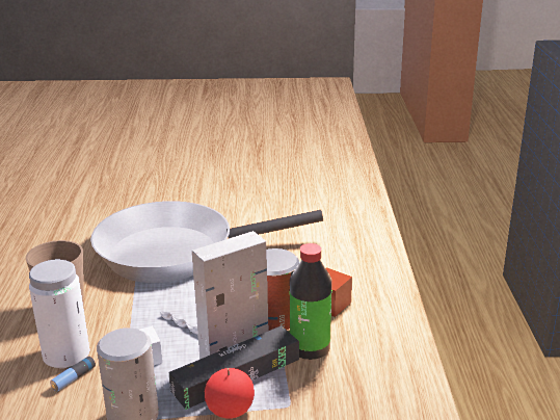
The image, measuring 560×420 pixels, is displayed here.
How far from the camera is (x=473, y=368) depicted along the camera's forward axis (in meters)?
2.09

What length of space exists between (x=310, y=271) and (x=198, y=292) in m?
0.15

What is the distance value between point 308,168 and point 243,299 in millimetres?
680

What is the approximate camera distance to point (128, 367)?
0.95 meters

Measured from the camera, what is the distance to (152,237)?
4.740 ft

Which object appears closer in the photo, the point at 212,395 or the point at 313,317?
the point at 212,395

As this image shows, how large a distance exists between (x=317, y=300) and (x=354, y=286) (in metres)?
0.23

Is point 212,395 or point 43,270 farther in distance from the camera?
point 43,270

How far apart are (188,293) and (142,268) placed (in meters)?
0.08

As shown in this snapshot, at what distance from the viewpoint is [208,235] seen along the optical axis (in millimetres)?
1445

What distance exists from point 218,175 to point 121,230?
0.32 m

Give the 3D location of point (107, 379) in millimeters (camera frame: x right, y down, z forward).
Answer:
(-211, 208, 963)

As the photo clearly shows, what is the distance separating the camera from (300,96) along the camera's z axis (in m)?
2.15

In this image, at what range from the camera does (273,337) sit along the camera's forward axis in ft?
3.66

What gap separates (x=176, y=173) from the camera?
1.71 metres

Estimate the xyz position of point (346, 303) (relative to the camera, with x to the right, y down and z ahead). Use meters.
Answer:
(0.106, 0.148, 1.239)

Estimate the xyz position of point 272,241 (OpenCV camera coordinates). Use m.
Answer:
(-0.013, 0.058, 1.434)

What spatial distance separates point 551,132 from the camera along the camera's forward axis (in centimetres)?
204.4

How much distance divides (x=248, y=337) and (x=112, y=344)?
22.2 centimetres

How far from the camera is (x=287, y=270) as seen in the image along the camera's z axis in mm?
1137
